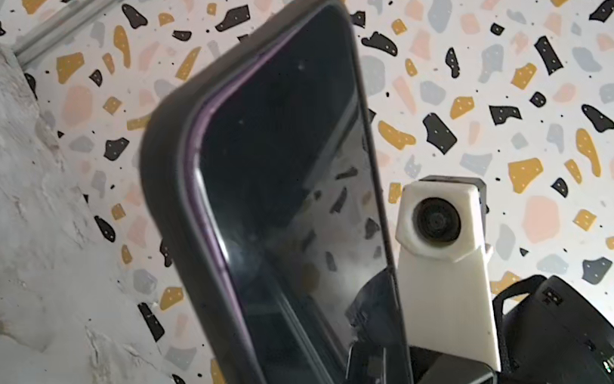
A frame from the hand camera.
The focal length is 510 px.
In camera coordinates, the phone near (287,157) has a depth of 0.106 meters.
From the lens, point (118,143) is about 0.762 meters away.
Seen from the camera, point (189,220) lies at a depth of 0.084 meters.
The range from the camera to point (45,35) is 0.745 meters.
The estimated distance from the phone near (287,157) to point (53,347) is 0.451 meters.
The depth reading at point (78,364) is 0.490 meters.
